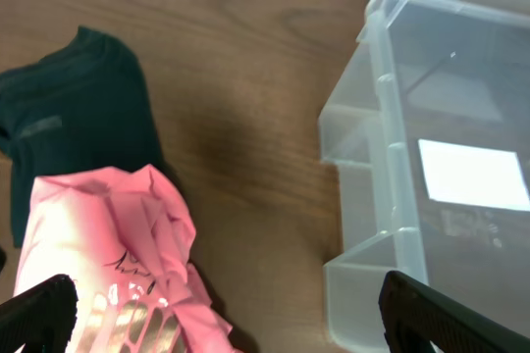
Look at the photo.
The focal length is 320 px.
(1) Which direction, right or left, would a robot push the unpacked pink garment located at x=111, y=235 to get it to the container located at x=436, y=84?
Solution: right
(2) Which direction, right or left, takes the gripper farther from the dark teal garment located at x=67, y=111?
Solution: right
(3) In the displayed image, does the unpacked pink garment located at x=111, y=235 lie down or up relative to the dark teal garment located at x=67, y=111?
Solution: down
